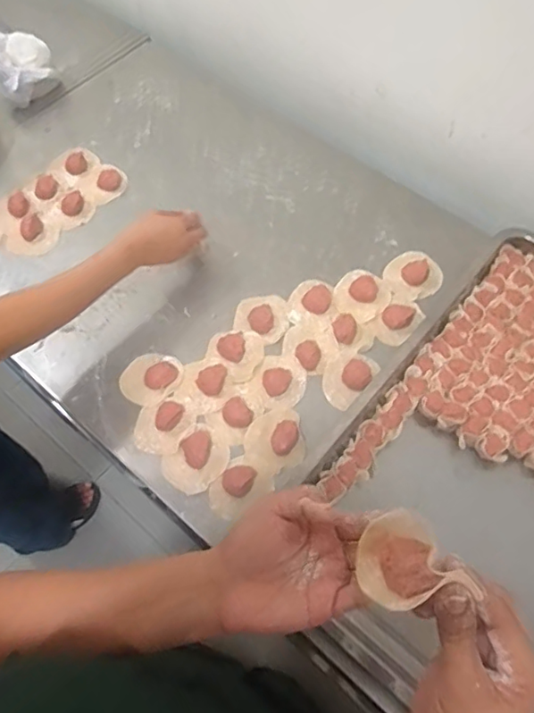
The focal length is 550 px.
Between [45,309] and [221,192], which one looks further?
[221,192]

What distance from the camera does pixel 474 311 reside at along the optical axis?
75.4 centimetres

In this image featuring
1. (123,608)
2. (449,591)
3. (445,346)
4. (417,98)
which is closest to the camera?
(449,591)

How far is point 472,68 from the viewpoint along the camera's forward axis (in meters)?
0.791

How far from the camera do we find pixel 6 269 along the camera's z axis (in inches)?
33.71

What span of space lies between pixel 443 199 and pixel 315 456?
49.9 cm

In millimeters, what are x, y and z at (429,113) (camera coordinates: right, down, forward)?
(252, -376, 860)

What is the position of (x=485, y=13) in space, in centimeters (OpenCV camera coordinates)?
(29.5, -46.2, 74.7)

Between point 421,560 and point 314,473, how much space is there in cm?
32.7

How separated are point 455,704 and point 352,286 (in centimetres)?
58.3

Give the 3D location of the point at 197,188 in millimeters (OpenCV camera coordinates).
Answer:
(-115, -281, 924)

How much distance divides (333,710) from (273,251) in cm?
114.8

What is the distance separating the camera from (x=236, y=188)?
3.020ft

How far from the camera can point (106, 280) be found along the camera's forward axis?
694mm

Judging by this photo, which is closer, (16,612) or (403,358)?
(16,612)

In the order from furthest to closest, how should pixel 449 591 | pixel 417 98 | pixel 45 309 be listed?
pixel 417 98 > pixel 45 309 > pixel 449 591

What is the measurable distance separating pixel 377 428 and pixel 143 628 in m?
0.383

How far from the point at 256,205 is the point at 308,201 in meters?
0.084

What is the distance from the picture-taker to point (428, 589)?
0.319 metres

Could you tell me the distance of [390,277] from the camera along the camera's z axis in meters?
0.820

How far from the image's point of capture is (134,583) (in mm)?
396

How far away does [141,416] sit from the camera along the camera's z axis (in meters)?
0.732

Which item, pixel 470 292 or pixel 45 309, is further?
pixel 470 292
